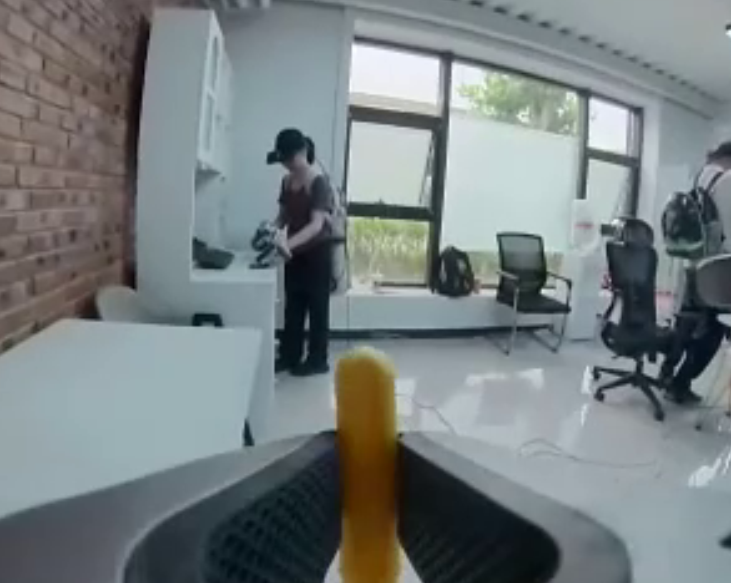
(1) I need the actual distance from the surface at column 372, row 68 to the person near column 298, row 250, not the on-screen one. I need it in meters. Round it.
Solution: 2.25
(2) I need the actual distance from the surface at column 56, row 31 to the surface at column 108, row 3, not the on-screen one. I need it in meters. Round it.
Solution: 0.41
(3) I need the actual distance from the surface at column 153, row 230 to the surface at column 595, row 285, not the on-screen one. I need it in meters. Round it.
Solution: 4.03
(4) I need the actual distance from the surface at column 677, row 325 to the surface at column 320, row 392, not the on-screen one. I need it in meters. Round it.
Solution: 2.50
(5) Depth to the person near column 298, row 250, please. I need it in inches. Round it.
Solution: 91
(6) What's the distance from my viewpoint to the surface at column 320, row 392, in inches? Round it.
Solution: 95
